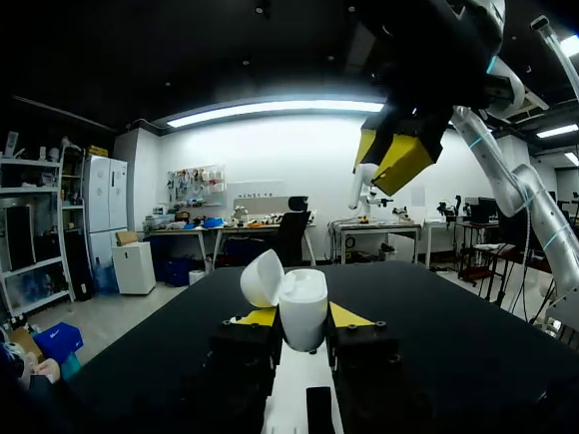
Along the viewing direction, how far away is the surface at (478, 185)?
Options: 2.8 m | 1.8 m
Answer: 2.8 m
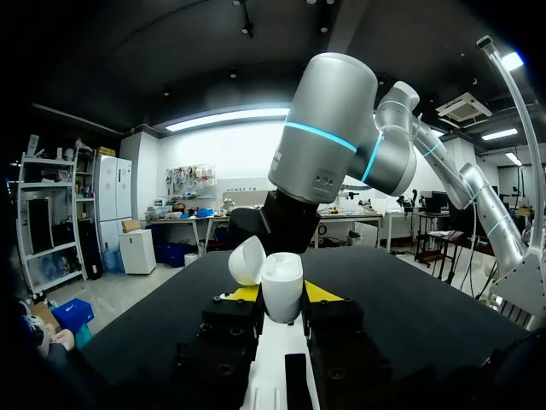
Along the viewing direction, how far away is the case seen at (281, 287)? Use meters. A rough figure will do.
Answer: 0.1 m
